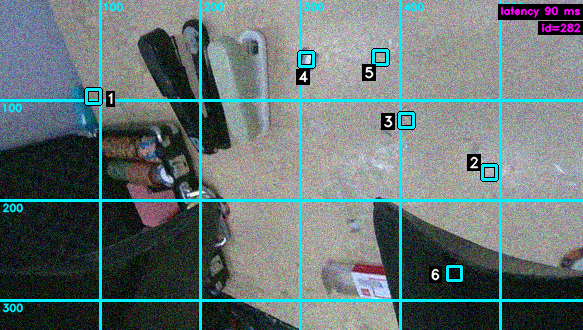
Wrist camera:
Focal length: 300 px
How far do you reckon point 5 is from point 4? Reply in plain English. The Euclidean distance from point 5 to point 4 measures 70mm.
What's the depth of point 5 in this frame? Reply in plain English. From the look of it, point 5 is 242mm from the camera.
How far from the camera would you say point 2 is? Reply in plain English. Point 2 has a depth from the camera of 233mm.
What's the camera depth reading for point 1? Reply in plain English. Measured from the camera, point 1 is 538mm away.
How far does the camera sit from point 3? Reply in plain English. The range from the camera to point 3 is 252mm.
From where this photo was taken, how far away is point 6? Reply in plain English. The estimated depth of point 6 from the camera is 71mm.
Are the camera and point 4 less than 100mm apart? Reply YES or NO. NO
